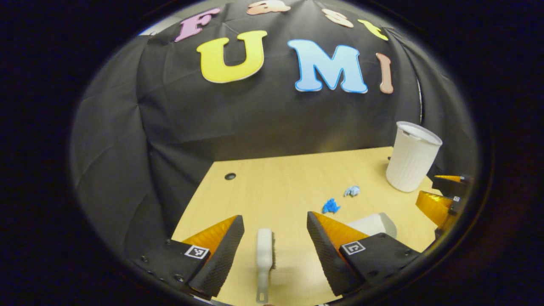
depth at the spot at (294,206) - 17.1 in
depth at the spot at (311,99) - 21.8 in
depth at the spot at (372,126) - 24.1 in
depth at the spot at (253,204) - 17.9 in
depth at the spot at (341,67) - 17.7 in
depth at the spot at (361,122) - 23.7 in
